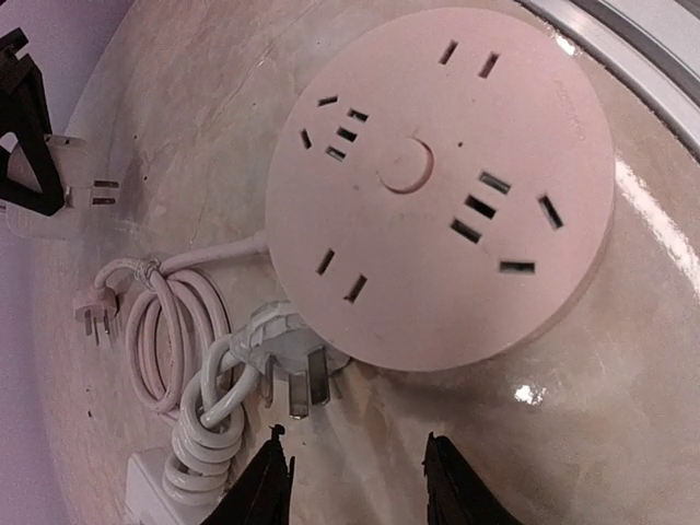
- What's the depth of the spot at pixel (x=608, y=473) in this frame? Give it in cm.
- 7.7 centimetres.
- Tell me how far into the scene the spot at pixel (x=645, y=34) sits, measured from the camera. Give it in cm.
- 7.9 centimetres.
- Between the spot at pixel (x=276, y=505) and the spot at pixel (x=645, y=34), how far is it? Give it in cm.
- 16.7 centimetres.
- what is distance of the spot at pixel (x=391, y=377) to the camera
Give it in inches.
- 4.7 inches.
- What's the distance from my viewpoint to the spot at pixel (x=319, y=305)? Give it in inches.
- 4.1 inches.
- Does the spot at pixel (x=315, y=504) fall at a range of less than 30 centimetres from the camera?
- Yep.
